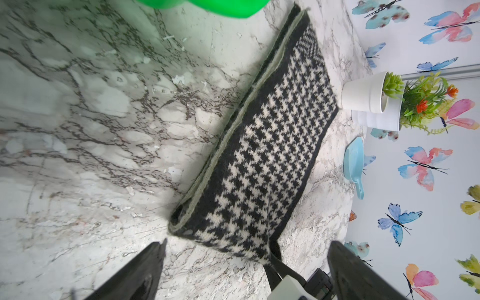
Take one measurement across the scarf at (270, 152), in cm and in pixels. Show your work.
Real size ≈ 36.1 cm
Endpoints: (213, 249), (324, 61)
Apparent size = sqrt((324 - 213)^2 + (249 - 61)^2) = 218 px
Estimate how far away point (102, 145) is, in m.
0.135
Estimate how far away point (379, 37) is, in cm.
51.6
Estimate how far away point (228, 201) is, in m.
0.198
